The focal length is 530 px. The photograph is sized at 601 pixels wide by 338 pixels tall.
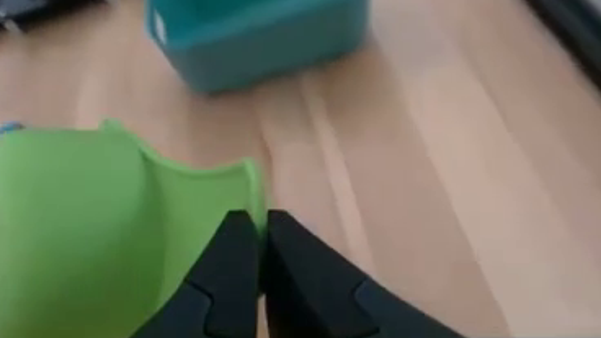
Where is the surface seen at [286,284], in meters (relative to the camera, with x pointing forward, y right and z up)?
(0.081, -0.002, -0.017)

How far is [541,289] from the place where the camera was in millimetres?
266

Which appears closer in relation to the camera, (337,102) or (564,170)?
(564,170)

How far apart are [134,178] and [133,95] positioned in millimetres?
285

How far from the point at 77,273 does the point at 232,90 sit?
271 millimetres

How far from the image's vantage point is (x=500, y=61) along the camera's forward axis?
351 mm

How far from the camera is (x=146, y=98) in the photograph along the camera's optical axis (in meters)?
0.395

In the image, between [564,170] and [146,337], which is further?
[564,170]

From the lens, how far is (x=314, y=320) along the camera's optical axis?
0.229 ft

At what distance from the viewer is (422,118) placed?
0.337m

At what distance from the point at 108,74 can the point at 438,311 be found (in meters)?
0.309

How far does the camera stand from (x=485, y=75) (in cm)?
34.7

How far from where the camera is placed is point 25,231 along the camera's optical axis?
0.121 m

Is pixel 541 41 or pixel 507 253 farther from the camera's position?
pixel 541 41

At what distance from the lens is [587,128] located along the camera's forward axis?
312 millimetres

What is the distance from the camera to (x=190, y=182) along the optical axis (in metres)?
0.132

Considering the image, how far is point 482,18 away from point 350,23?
0.092 m

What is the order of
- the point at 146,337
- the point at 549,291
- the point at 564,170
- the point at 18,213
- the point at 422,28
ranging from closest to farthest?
the point at 146,337 → the point at 18,213 → the point at 549,291 → the point at 564,170 → the point at 422,28

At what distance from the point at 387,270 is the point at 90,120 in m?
0.251

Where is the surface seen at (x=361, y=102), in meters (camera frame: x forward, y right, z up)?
(0.353, 0.038, 0.044)

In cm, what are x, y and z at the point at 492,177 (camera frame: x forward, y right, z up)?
(30.4, 10.1, -0.4)

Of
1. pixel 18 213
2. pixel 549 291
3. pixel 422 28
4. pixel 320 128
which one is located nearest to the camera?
pixel 18 213

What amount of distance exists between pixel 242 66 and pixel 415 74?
0.375 ft
